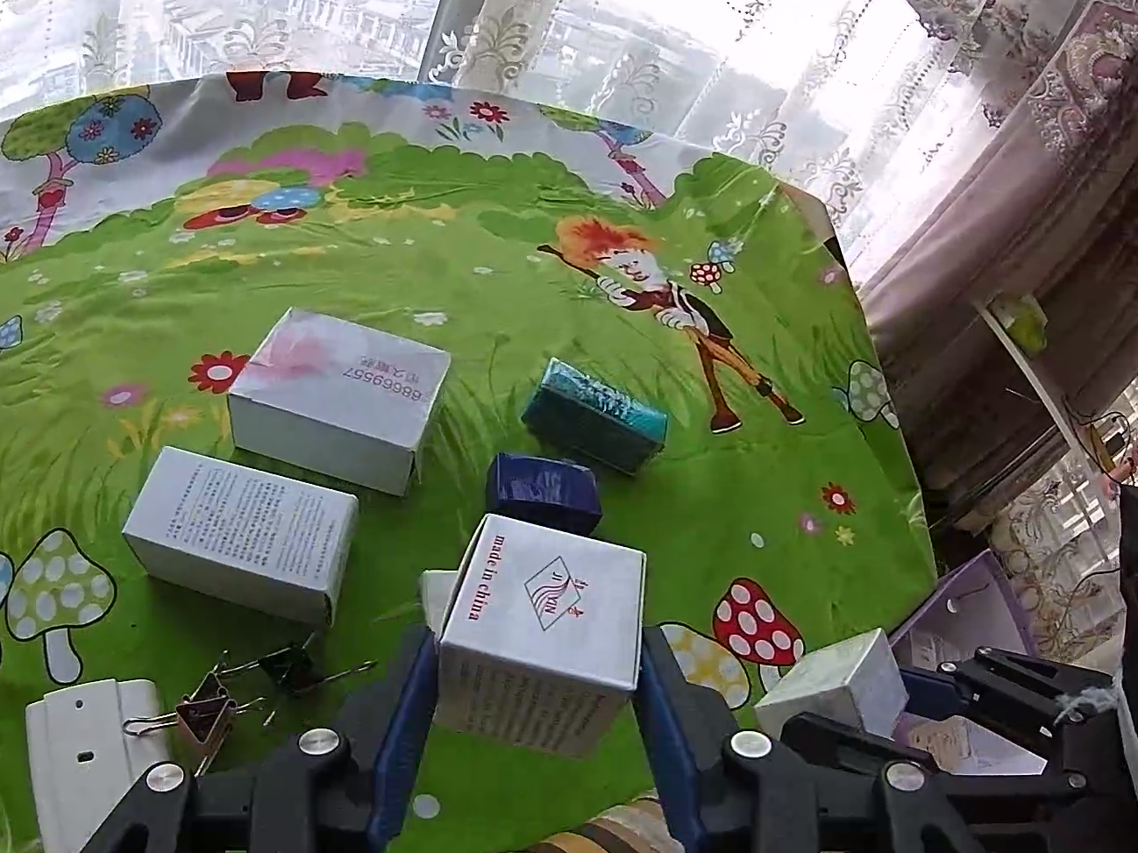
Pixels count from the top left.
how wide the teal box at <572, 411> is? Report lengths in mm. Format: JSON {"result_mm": 37}
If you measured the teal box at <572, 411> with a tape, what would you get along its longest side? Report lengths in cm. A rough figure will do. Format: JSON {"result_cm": 7}
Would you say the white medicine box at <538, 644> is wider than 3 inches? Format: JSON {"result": false}
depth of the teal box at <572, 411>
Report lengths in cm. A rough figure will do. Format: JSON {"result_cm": 27}
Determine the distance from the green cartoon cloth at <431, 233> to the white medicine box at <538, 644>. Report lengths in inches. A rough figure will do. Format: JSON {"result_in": 14}
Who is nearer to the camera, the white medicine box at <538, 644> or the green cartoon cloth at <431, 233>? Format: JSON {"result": "white medicine box"}
